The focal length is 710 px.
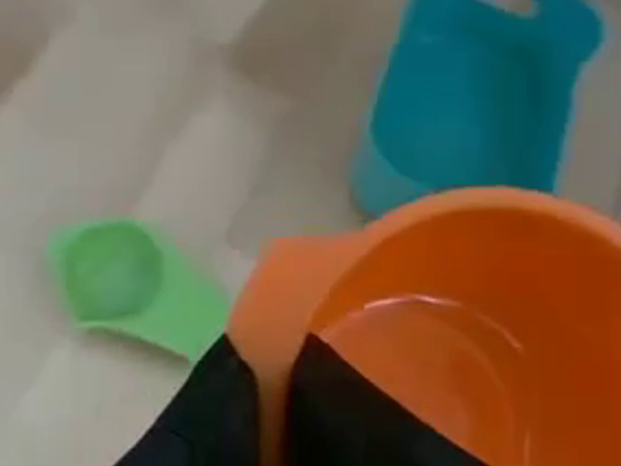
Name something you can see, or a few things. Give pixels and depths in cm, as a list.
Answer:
- orange measuring cup (540, 381): 13.7 cm

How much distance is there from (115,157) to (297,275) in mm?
288

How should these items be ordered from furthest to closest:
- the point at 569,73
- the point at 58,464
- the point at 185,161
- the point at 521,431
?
the point at 569,73, the point at 185,161, the point at 58,464, the point at 521,431

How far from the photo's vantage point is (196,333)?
0.32 meters

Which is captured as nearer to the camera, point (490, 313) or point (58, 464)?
point (490, 313)

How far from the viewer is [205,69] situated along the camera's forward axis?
1.338ft

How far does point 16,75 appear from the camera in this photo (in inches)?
14.78

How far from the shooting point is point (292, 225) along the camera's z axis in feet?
1.24

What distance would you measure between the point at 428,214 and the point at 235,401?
0.05 metres

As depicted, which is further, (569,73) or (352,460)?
(569,73)

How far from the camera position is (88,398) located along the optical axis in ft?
1.03

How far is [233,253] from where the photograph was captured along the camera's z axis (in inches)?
14.33

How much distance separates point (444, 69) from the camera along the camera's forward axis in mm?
442

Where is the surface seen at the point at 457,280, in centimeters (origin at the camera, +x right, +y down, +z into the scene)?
(2.6, 0.9, 13.5)

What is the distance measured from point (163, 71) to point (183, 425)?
354 mm

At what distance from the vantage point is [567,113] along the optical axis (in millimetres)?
405

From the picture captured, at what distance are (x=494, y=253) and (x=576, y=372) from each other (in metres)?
0.03

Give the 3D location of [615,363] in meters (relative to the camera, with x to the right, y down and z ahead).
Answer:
(0.051, 0.022, 0.130)
